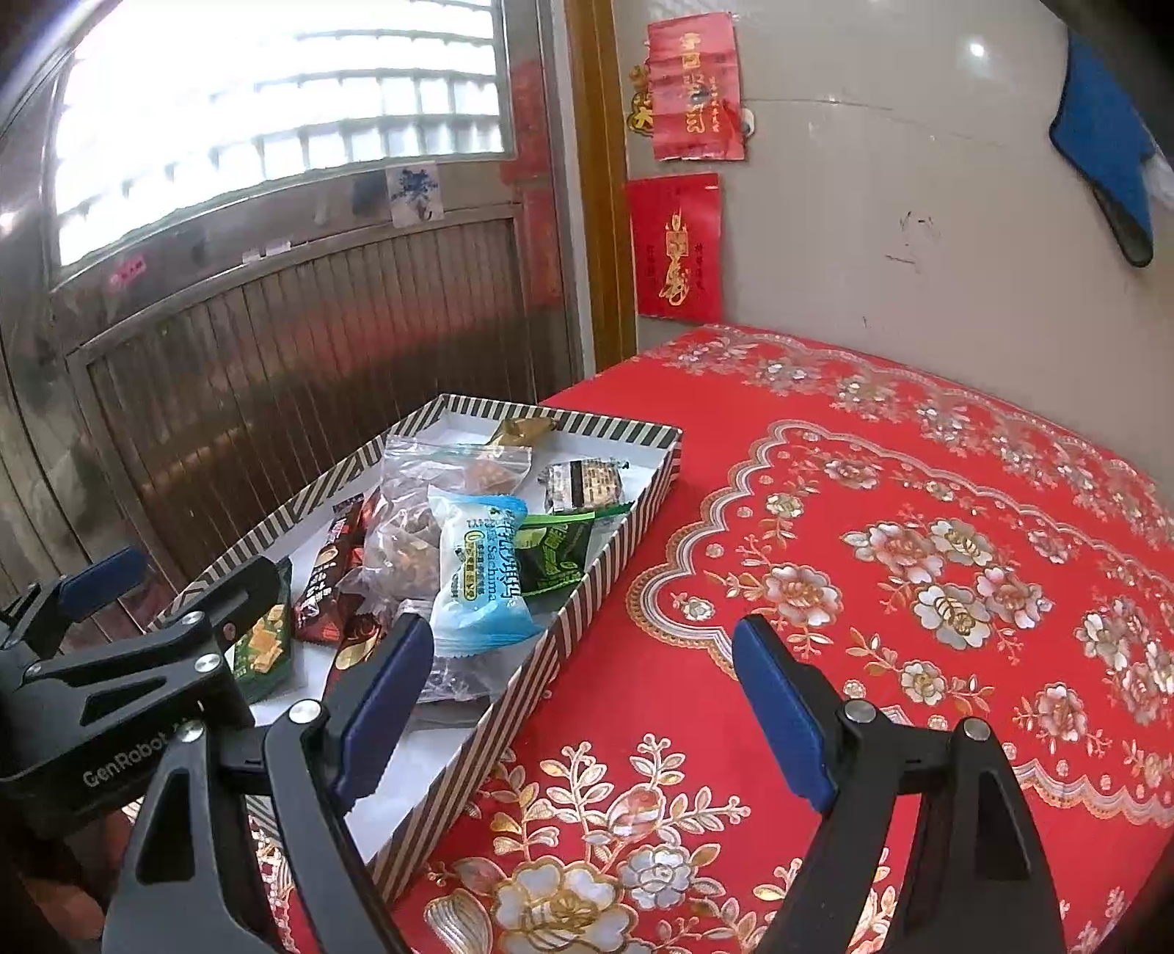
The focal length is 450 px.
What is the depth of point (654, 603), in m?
0.233
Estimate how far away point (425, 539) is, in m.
0.204
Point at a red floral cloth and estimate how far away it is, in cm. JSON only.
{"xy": [935, 544], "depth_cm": 24.0}
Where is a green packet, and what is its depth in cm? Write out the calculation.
Pixel: (548, 544)
Endpoints: (554, 515), (557, 588)
Apparent size = sqrt((557 - 554)**2 + (588 - 515)**2) = 73 px
Actual size ~ 4.0 cm
Depth = focal length * actual size / apparent size = 450 * 4.0 / 73 = 24.7 cm
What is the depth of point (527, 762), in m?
0.165
